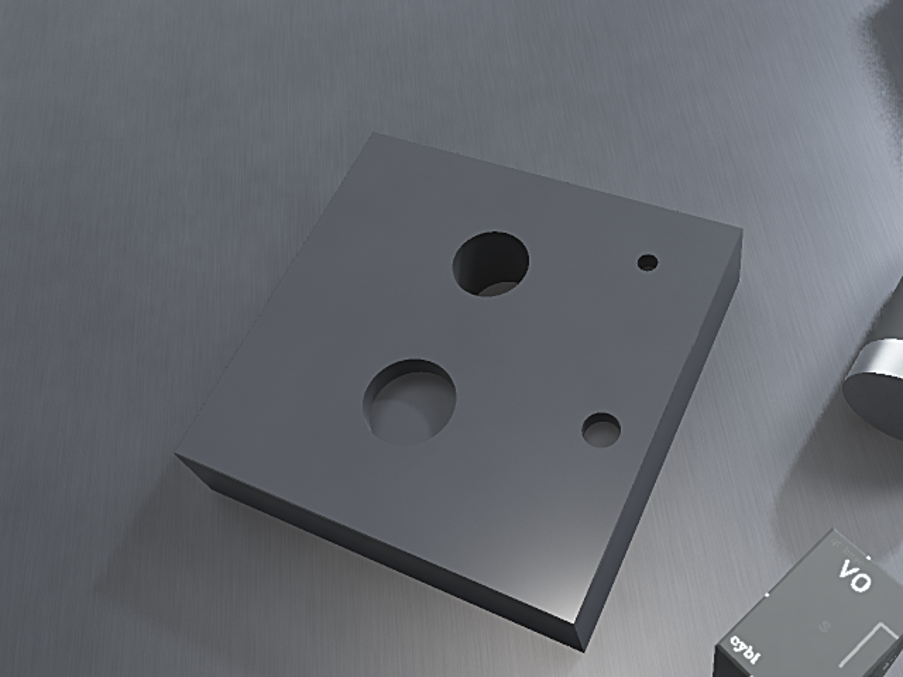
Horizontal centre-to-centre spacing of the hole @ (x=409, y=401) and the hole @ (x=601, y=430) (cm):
7.3
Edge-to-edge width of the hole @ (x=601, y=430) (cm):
1.4
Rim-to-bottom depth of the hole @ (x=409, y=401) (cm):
1.1
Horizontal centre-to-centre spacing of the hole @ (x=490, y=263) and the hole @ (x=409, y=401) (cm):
6.7
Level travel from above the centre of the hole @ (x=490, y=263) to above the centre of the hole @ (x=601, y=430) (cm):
8.6
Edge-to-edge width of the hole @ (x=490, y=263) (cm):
3.1
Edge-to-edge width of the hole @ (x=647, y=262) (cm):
0.8
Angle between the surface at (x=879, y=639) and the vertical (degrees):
90
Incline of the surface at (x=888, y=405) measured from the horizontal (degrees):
90
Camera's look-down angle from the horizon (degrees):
58
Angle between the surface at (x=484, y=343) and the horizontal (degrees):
0
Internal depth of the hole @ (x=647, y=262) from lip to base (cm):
0.9
